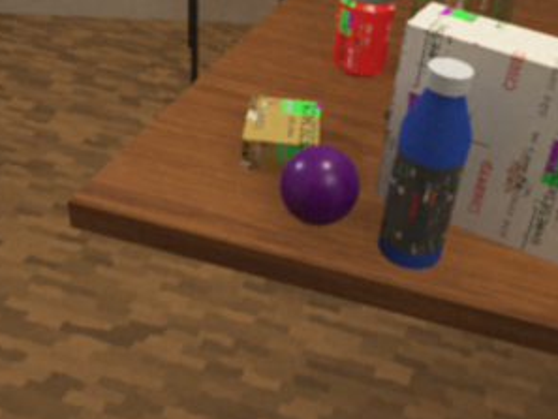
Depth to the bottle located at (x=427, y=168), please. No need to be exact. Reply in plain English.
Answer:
The camera sees the bottle located at (x=427, y=168) at a depth of 42 cm.
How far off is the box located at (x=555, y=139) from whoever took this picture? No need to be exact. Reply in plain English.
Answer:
From the viewpoint of this photo, the box located at (x=555, y=139) is 44 cm away.
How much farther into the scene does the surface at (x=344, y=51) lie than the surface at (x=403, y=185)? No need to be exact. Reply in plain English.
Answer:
In this image, the surface at (x=344, y=51) is behind the surface at (x=403, y=185) by roughly 26 cm.
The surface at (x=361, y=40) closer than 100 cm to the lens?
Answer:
yes
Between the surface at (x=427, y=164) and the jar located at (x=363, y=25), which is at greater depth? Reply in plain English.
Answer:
From the camera's viewpoint, the farther of the surface at (x=427, y=164) and the jar located at (x=363, y=25) is the jar located at (x=363, y=25).
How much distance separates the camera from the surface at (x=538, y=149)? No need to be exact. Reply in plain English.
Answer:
The image puts the surface at (x=538, y=149) at a depth of 45 cm.
